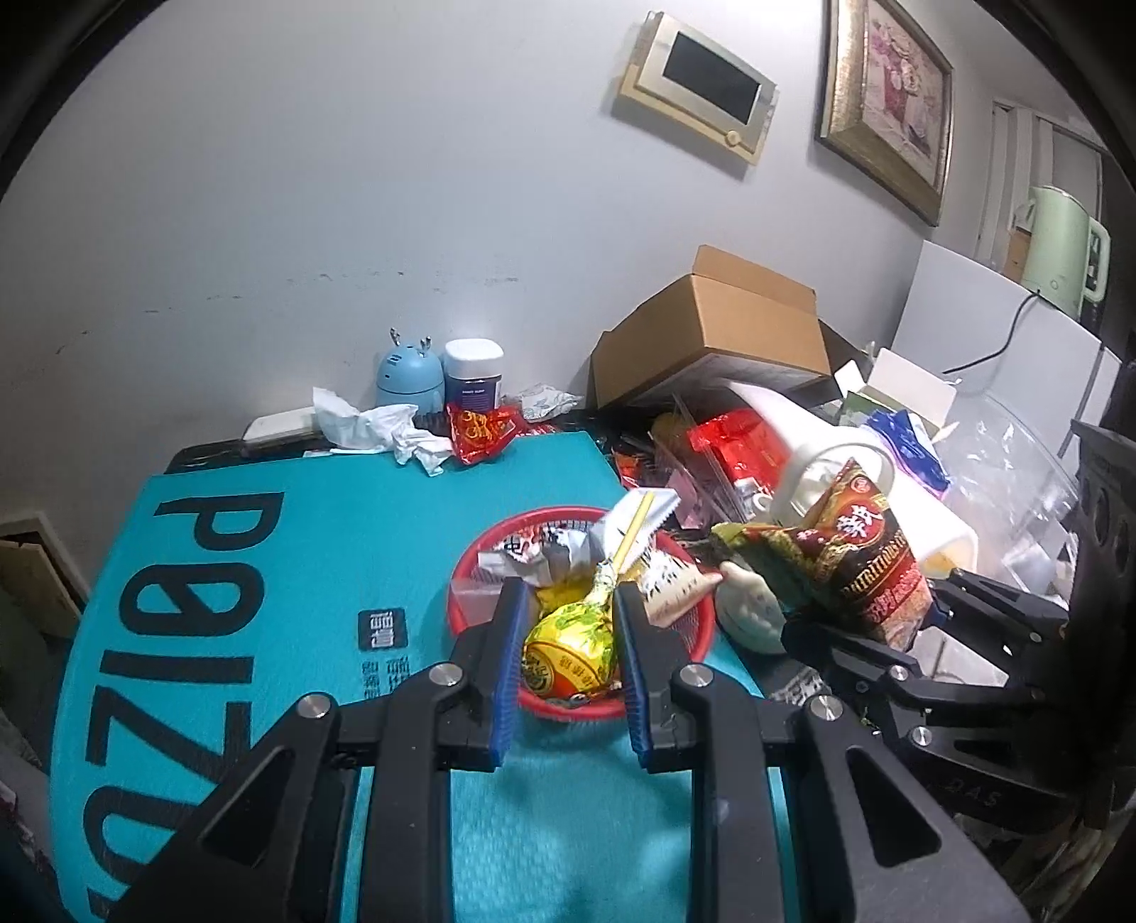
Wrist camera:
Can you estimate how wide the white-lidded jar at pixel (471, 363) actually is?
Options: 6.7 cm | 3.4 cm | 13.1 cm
6.7 cm

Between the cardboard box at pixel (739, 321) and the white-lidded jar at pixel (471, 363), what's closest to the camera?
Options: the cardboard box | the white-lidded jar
the cardboard box

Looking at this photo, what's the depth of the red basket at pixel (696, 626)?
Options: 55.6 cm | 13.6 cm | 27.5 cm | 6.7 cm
27.5 cm

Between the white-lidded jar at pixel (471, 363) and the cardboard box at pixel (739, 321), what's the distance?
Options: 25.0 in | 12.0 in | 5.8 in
12.0 in

